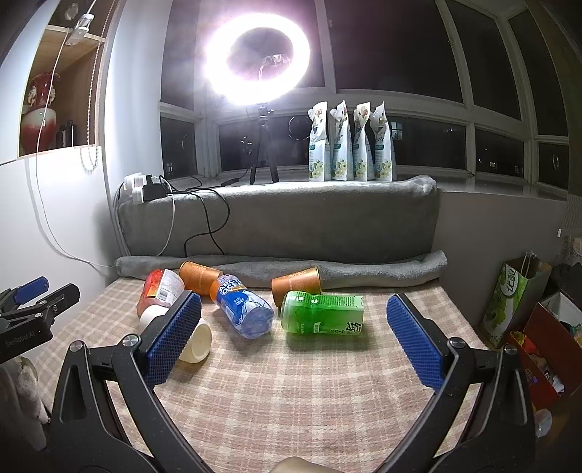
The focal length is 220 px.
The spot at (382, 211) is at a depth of 17 inches.
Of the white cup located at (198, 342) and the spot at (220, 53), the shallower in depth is the white cup located at (198, 342).
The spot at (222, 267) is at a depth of 18 inches.
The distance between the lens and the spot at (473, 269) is 18 inches.
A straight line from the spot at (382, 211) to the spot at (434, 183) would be 5 inches long.
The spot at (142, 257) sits 20 inches from the camera.
